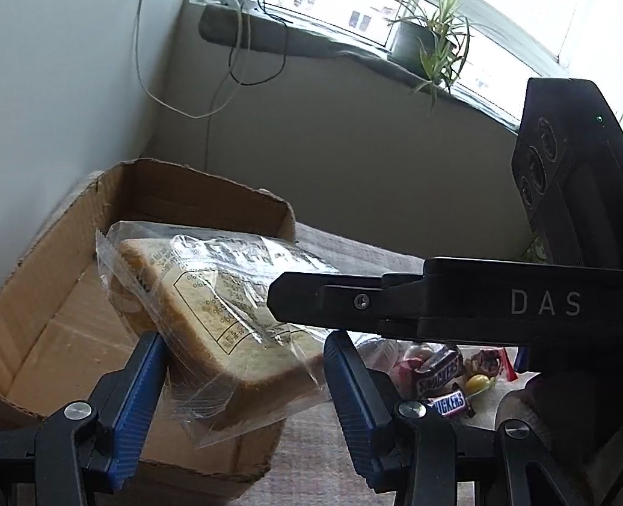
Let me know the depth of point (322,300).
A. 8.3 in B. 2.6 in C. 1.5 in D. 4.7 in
D
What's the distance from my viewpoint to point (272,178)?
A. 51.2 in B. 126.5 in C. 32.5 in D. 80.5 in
C
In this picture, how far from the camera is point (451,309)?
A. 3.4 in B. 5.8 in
A
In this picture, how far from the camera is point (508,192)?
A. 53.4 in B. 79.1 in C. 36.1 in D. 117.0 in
C
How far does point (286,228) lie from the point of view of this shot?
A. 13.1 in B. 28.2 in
A
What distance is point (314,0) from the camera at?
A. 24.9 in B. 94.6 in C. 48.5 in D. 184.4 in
C
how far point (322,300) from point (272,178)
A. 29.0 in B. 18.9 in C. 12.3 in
A
